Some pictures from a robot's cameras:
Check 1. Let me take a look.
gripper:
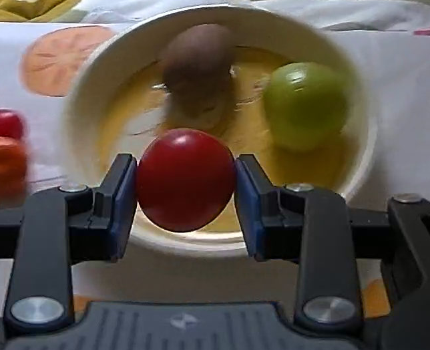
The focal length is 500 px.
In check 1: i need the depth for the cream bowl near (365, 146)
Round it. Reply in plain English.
About 0.29 meters.

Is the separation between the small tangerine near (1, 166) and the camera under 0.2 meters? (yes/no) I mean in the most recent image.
no

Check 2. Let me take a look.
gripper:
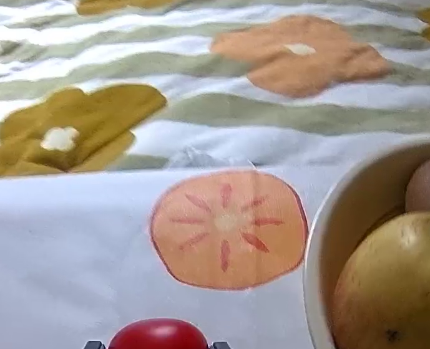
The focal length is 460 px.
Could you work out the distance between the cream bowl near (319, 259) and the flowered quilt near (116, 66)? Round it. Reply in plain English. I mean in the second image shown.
I get 0.64 meters.

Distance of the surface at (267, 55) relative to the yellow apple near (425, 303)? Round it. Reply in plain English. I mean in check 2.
Straight line: 0.66 meters.

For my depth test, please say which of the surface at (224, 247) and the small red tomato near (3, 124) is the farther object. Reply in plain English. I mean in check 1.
The farther one is the small red tomato near (3, 124).

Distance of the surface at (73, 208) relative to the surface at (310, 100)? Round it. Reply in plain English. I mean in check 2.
0.48 meters

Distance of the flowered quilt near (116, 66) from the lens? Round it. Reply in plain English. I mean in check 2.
Roughly 0.75 meters from the viewpoint.

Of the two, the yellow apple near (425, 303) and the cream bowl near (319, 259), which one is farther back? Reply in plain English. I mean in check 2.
The cream bowl lies farther out.

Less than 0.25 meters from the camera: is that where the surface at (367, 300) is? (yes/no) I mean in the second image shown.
yes

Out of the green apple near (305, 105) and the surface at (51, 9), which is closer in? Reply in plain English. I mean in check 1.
It looks like the green apple near (305, 105) is nearer.

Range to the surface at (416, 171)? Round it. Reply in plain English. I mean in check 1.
0.31 meters, roughly.

